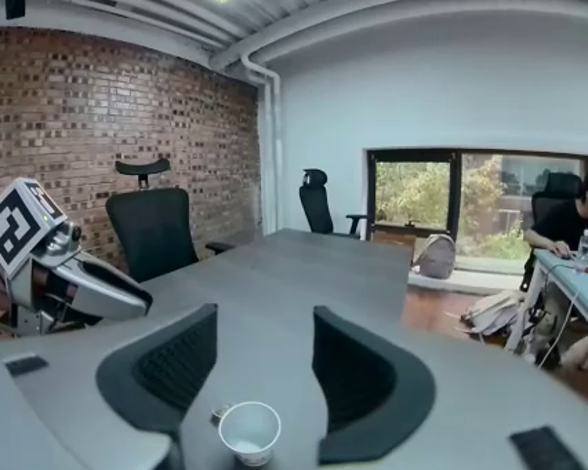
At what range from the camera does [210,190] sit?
1.973 meters

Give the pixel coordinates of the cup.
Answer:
[249,429]

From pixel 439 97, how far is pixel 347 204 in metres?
1.362

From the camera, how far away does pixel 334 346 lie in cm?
8.8

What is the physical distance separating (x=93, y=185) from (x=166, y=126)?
0.793 m

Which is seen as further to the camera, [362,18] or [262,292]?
[362,18]

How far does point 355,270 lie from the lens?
2.681 feet

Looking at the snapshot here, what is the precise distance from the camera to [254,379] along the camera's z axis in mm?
375

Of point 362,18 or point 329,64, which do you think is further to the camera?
point 329,64

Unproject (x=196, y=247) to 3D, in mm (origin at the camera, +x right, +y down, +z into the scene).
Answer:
(-967, 143, 1951)

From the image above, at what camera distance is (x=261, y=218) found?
8.793 feet

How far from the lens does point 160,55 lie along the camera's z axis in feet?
3.904

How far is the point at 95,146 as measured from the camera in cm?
101.7

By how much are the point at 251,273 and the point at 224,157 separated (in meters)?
1.675

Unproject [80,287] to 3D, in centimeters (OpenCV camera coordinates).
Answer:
(-19.5, 5.8, 13.7)

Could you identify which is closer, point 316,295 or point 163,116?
point 316,295

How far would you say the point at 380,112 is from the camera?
1707 millimetres

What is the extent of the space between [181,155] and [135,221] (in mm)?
964
